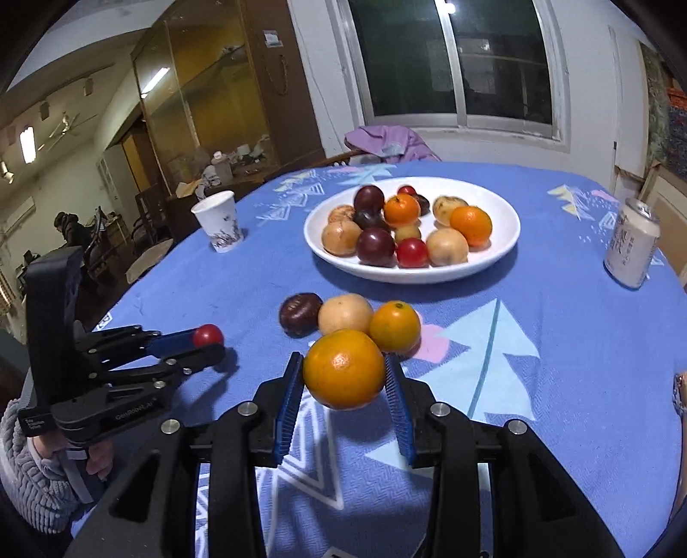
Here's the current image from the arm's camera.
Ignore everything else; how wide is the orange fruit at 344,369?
About 1.4in.
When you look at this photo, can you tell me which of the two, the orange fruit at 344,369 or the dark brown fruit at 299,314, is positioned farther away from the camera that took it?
Looks like the dark brown fruit.
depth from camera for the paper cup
It's roughly 14.4in from the lens.
